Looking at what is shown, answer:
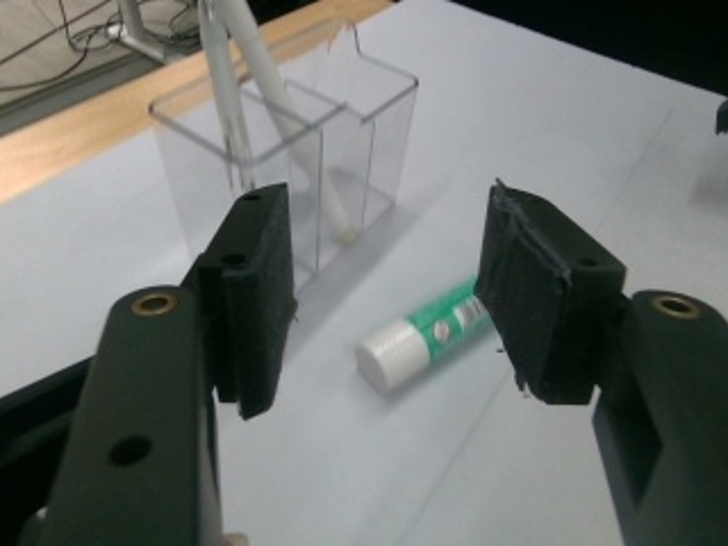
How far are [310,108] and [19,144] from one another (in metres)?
0.258

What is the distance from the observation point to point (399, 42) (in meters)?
0.485

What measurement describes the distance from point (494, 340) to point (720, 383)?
202 mm

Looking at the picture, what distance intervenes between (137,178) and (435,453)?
0.831 feet

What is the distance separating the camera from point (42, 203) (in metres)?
0.302

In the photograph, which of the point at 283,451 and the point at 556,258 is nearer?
the point at 556,258

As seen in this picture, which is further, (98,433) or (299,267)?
(299,267)

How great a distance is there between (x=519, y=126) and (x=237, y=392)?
1.222 ft

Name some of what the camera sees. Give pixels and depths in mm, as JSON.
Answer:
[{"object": "white pen", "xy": [276, 87], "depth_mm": 213}]

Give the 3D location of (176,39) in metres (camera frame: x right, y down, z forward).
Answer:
(-0.678, -0.842, 1.761)

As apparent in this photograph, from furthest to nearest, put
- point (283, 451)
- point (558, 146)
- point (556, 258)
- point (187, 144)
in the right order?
point (558, 146), point (283, 451), point (187, 144), point (556, 258)

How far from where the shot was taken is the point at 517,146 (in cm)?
38.1

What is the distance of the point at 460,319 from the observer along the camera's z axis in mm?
240

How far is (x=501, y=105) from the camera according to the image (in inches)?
16.54

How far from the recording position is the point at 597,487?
21.5cm

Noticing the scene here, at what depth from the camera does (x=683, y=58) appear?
0.879 meters

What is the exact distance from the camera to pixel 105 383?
0.060 meters

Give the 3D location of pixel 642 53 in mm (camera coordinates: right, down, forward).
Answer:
(508, -400, 903)
